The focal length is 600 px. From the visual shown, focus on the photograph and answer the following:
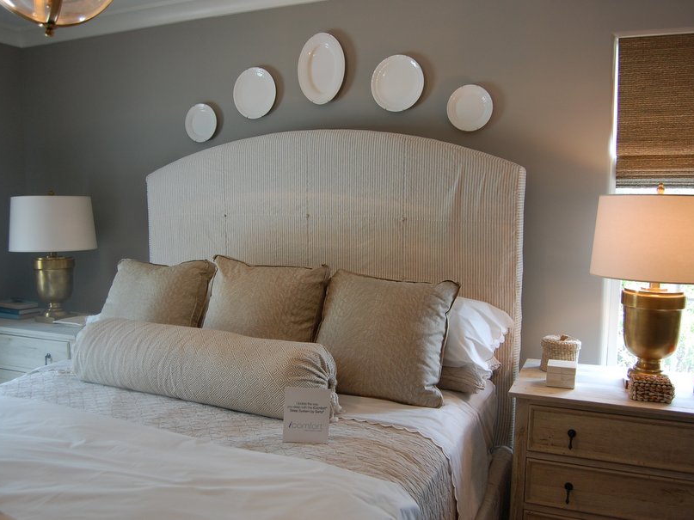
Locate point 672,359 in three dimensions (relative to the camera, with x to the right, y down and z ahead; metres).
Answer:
(1.28, 0.39, 2.35)

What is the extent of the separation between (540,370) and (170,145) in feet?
7.16

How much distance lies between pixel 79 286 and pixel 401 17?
239cm

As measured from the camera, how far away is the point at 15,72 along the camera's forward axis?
3609mm

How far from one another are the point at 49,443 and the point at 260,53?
2.04m

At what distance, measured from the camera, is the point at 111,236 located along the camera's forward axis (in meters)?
3.43

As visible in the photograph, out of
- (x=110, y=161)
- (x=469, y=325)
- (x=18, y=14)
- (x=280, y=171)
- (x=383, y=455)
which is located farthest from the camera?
(x=110, y=161)

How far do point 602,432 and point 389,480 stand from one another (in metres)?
0.81

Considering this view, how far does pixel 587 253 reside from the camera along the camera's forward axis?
2.37m

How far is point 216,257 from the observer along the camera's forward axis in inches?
98.7

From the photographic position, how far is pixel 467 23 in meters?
2.48

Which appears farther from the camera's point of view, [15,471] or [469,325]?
[469,325]

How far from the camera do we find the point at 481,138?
8.16 ft

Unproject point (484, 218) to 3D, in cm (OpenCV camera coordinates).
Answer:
(53, -16, 233)

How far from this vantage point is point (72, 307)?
3.59m

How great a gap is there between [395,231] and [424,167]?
29 centimetres

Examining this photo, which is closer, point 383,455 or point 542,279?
point 383,455

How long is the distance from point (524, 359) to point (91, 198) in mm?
2547

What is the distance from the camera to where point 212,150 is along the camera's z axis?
288cm

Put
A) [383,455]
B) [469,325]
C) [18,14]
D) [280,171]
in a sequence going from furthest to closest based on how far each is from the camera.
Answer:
[280,171] → [469,325] → [383,455] → [18,14]

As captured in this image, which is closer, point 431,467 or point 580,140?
point 431,467

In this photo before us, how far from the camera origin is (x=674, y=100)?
2210mm

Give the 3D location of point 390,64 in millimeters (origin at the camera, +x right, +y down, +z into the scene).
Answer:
(190, -844, 2589)
